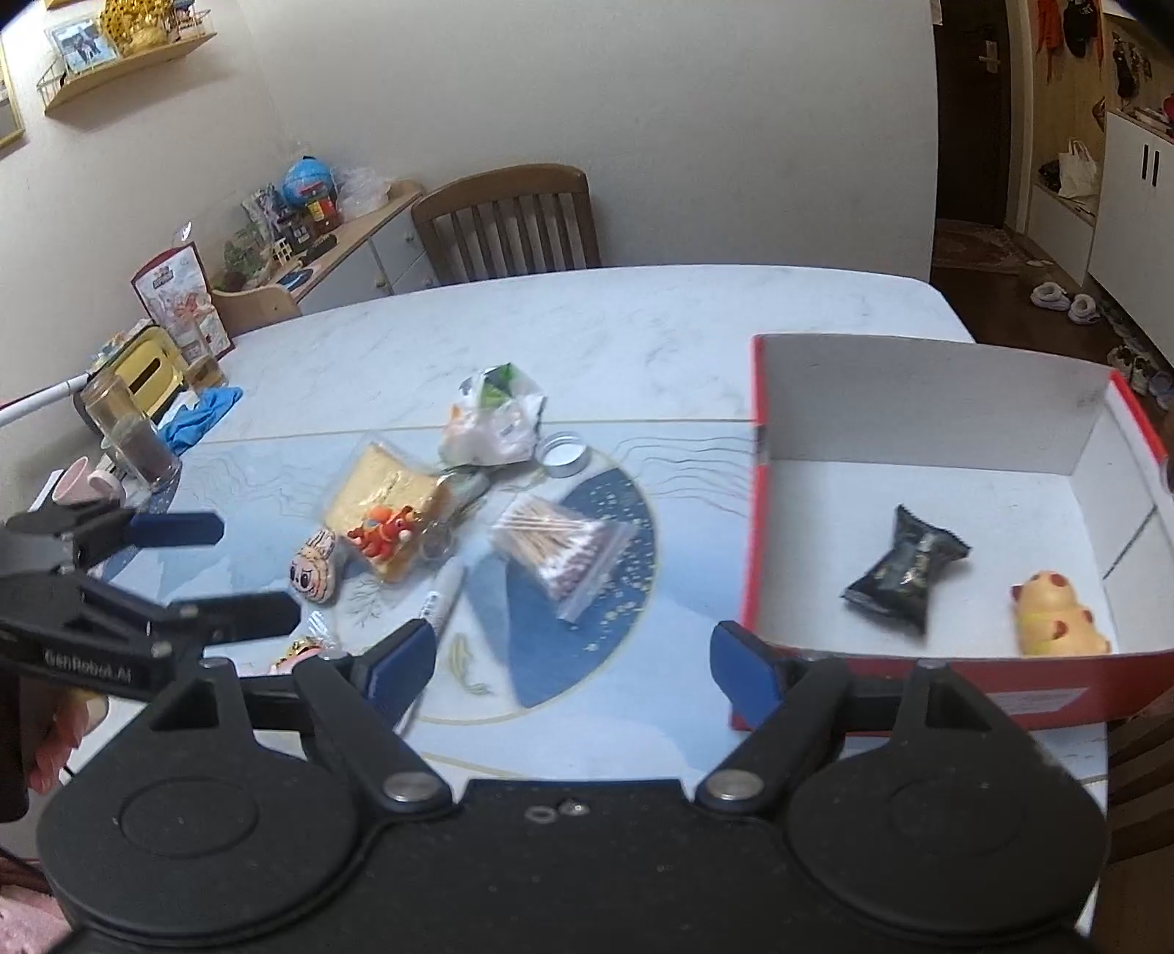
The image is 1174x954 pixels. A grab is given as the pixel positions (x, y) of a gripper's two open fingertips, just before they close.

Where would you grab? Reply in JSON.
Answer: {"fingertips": [[867, 553], [942, 600]]}

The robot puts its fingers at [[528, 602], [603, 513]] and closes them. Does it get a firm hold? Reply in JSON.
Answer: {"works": true}

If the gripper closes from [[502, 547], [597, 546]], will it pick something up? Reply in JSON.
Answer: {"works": false, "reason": "too_narrow"}

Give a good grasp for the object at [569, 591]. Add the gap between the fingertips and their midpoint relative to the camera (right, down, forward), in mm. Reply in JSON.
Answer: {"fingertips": [[516, 583], [602, 514]], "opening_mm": 77, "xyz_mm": [-11, 30, 365]}

